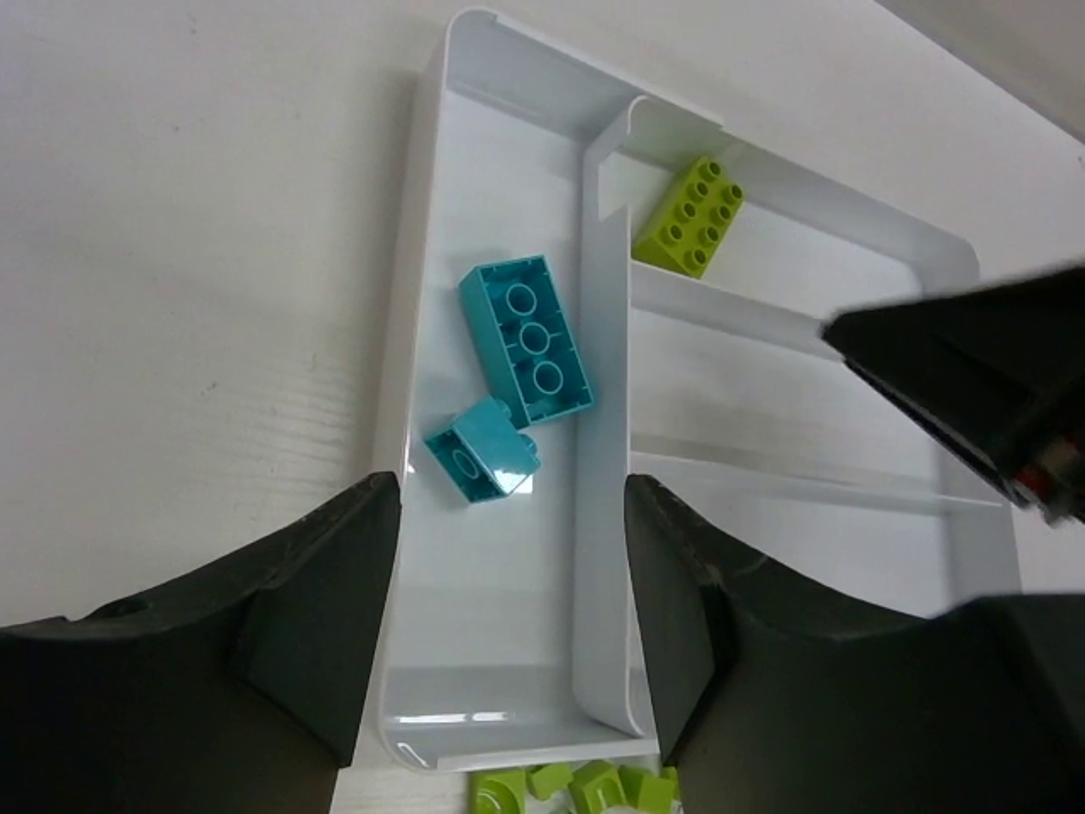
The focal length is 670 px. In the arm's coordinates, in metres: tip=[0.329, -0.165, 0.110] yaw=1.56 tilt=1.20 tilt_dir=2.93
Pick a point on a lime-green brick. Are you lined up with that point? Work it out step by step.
Lime-green brick: at (680, 238)
Going straight down, the gripper lands at: (398, 529)
Offset right in the picture ~ 0.114 m
Offset up in the picture ~ 0.130 m
Picture right, in the arm's axes = (cos(yaw), sin(yaw)) = (cos(1.56), sin(1.56)) = (0.011, 1.000)
Picture up, in the arm's axes = (-sin(yaw), cos(yaw)) = (-1.000, 0.011)
Move = offset right * picture right + offset up * picture up = 0.114 * (0.011, 1.000) + 0.130 * (-1.000, 0.011) = (-0.129, 0.115) m
New position = tip + move = (0.329, -0.165) + (-0.129, 0.115) = (0.200, -0.050) m
Length of the move = sqrt((-0.129)**2 + 0.115**2) = 0.173 m
Lined up (within 0.02 m)? 0.173 >= 0.02, so no
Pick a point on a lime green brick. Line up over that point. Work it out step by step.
Lime green brick: at (548, 779)
Going straight down, the gripper lands at: (398, 529)
Offset right in the picture ~ 0.060 m
Offset up in the picture ~ -0.089 m
Picture right, in the arm's axes = (cos(yaw), sin(yaw)) = (cos(1.56), sin(1.56)) = (0.011, 1.000)
Picture up, in the arm's axes = (-sin(yaw), cos(yaw)) = (-1.000, 0.011)
Move = offset right * picture right + offset up * picture up = 0.060 * (0.011, 1.000) + (-0.089) * (-1.000, 0.011) = (0.090, 0.059) m
New position = tip + move = (0.329, -0.165) + (0.090, 0.059) = (0.419, -0.106) m
Length of the move = sqrt(0.090**2 + 0.059**2) = 0.108 m
Lined up before the move (within 0.02 m)? 0.108 >= 0.02, so no
